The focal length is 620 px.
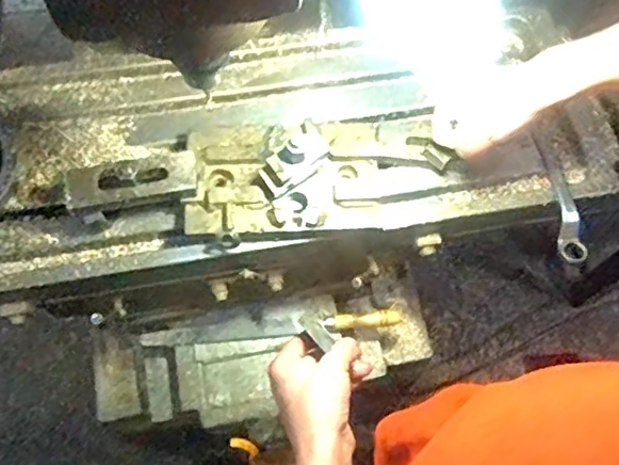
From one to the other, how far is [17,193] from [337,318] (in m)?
0.36

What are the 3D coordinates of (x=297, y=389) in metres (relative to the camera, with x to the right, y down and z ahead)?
(-0.009, 0.117, 0.463)

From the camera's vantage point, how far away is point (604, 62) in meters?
0.49

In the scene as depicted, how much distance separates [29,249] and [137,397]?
0.26 meters

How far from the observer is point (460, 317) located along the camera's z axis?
1.48 metres

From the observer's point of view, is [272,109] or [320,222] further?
[272,109]

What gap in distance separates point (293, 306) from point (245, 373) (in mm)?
94

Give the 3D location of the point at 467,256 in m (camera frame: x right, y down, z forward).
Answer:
(0.381, 0.058, 1.498)

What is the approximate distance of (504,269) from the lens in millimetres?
1482

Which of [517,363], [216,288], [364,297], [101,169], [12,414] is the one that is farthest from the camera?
[517,363]

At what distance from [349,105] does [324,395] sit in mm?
324

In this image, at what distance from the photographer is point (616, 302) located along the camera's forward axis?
1410 millimetres

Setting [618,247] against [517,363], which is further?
[517,363]

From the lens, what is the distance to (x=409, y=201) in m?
0.61

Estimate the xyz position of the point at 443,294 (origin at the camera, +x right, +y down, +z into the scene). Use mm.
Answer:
(325, 151, 1501)

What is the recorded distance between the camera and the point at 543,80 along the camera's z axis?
21.05 inches

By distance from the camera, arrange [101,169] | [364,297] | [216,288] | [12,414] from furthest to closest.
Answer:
[12,414] > [364,297] > [216,288] > [101,169]

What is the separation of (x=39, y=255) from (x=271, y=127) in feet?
0.81

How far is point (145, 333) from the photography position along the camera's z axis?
2.322ft

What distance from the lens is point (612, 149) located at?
63.2 cm

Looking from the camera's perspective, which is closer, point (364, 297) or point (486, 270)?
point (364, 297)

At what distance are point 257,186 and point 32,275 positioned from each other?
217 mm

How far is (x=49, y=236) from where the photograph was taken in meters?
0.57
